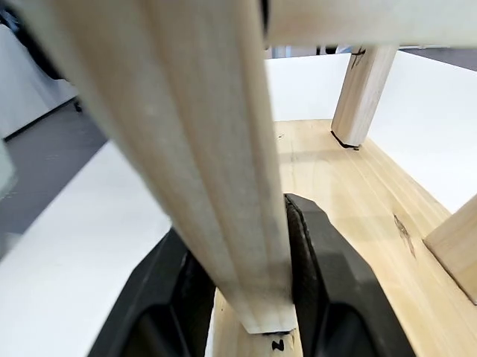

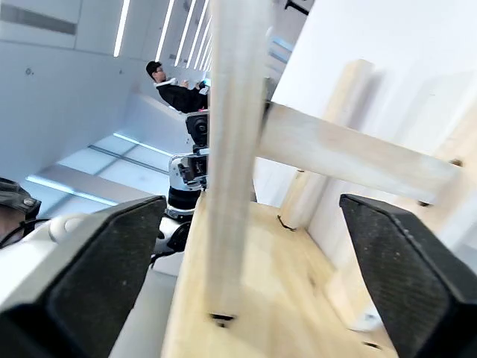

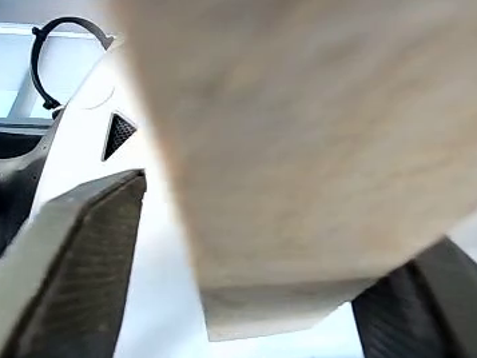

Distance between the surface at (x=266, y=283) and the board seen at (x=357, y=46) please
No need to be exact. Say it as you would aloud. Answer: Five centimetres.
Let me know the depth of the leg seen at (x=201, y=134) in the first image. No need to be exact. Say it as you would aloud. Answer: Four centimetres.
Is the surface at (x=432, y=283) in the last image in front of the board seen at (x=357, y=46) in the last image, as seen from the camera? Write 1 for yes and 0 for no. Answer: 0
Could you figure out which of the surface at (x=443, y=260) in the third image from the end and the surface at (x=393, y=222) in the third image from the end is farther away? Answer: The surface at (x=393, y=222) in the third image from the end.
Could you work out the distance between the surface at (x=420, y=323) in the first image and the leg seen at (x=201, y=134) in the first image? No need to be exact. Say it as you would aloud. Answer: Thirteen centimetres.
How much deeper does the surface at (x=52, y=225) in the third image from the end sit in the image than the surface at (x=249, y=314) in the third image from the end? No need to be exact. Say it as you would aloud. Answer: Eleven centimetres.
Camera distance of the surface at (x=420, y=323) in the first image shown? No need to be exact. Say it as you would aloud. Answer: Ten centimetres.
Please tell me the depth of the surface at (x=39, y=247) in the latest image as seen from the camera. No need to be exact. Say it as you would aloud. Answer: Six centimetres.
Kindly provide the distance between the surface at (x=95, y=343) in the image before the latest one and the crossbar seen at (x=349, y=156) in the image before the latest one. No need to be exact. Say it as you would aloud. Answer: Thirteen centimetres.
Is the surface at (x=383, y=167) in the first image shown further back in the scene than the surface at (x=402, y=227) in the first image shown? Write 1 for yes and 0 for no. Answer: 1
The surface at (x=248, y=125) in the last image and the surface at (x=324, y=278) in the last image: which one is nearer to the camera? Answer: The surface at (x=248, y=125) in the last image.
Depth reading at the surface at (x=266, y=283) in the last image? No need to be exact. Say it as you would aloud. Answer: Seven centimetres.
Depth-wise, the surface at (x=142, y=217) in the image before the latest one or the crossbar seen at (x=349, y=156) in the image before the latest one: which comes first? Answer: The surface at (x=142, y=217) in the image before the latest one.
